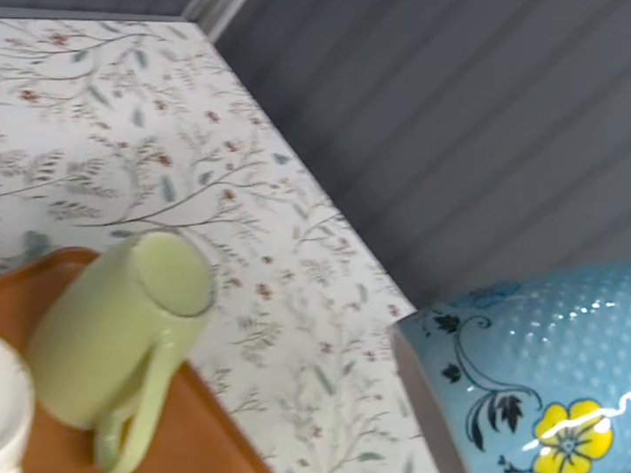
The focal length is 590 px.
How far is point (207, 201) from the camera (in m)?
0.566
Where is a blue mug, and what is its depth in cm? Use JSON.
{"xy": [564, 372], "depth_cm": 18.6}
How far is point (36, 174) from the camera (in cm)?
44.7
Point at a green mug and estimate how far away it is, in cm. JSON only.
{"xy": [109, 346], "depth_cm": 31.6}
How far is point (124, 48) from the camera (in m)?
0.621
